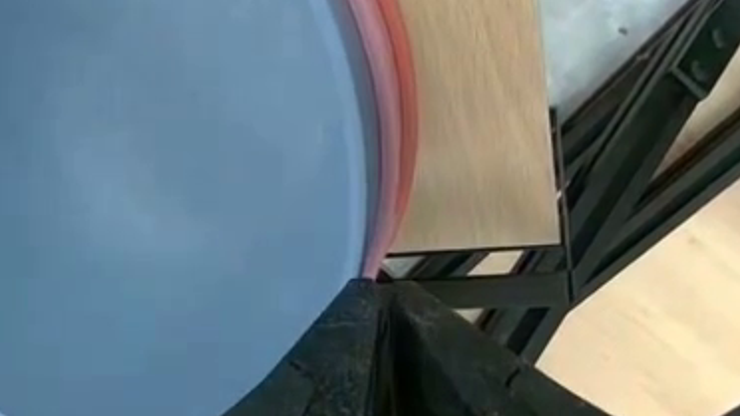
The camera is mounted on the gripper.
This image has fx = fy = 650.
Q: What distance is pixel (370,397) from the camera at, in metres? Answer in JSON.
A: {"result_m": 0.068}
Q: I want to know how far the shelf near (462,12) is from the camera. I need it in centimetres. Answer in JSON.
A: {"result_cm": 19.5}
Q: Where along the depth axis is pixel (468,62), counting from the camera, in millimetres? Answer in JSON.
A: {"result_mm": 201}
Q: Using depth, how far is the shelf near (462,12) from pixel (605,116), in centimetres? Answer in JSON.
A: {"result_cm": 14.2}
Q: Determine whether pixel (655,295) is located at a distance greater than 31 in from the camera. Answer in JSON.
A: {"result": false}
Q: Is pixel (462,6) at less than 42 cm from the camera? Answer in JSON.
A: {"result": true}
